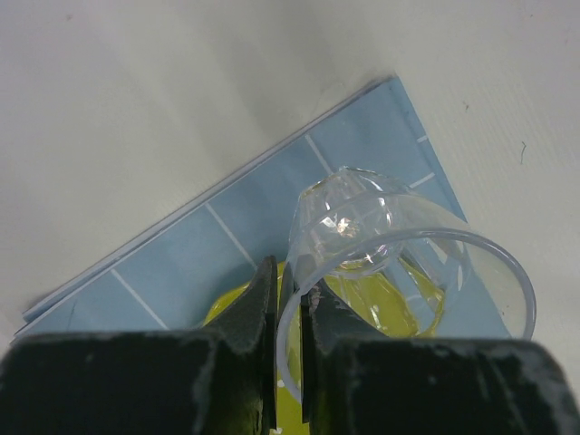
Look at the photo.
The picture puts the spot at pixel x=391, y=48 at a depth of 9.1in.
The spot at pixel x=200, y=189 has a depth from the camera of 9.5in.
The estimated depth of the spot at pixel x=102, y=303 from the camera is 9.9in.
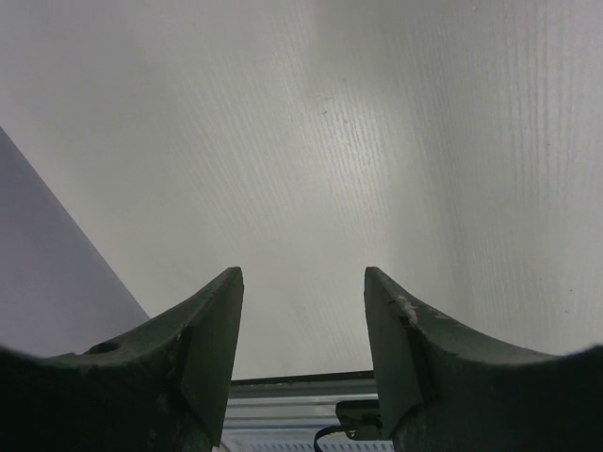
The picture puts the spot at pixel x=393, y=119 at a depth of 9.1in.
The spot at pixel x=587, y=266 has a depth from the camera of 10.6in.
The estimated depth of the spot at pixel x=463, y=170 from the camera is 9.5in.
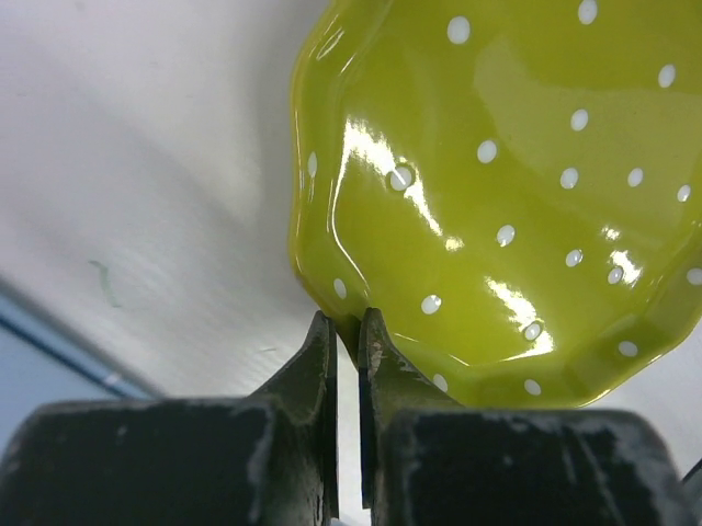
The picture puts the spot at pixel x=418, y=101 at a depth of 5.5in.
The spot at pixel x=421, y=32 has a depth from the camera of 5.2in.
The estimated depth of the spot at pixel x=76, y=106 from the camera is 4.6in.
